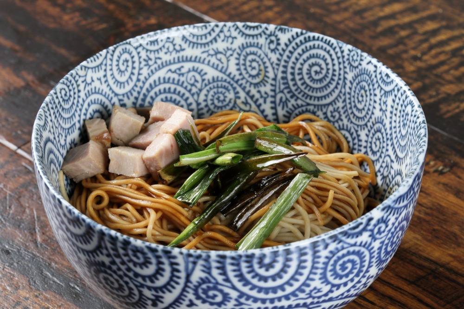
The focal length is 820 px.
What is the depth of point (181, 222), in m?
0.353
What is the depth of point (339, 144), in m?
0.402
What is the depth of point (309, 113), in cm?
41.6
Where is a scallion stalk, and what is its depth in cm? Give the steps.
Location: (275, 213)
Edge pixels: (243, 249), (308, 174)
Apparent span = √((308 − 243)² + (249 − 174)²) = 99 px
Real span ≈ 4.0 cm
Depth = focal length × real span / apparent span = 820 × 4.0 / 99 = 33.1 cm
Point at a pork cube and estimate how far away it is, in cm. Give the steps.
Location: (85, 161)
Edge pixels: (63, 171), (107, 151)
Apparent span = √((107 − 63)² + (171 − 151)²) = 48 px
Real span ≈ 2.2 cm
Depth = focal length × real span / apparent span = 820 × 2.2 / 48 = 37.6 cm
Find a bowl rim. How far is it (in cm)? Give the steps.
Location: (212, 253)
Edge pixels: (34, 152), (426, 147)
Apparent span = √((426 − 34)² + (152 − 147)²) = 392 px
Real span ≈ 14.5 cm
Depth = focal length × real span / apparent span = 820 × 14.5 / 392 = 30.3 cm
